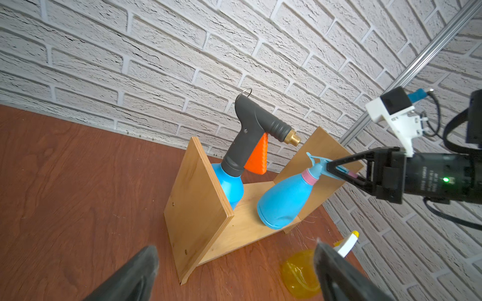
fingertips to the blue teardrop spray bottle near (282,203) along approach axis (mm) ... 220
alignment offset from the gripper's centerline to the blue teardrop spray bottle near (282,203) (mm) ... right by 97, down by 164
